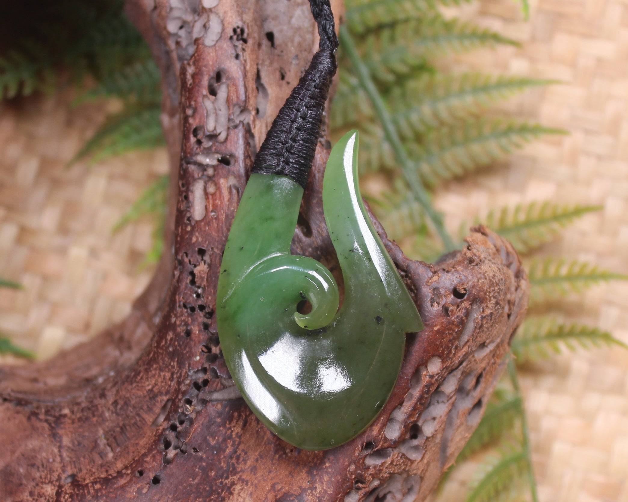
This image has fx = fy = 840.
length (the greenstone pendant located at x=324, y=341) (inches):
1.9
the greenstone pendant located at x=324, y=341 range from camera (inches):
5.3
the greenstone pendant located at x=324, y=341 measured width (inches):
1.2
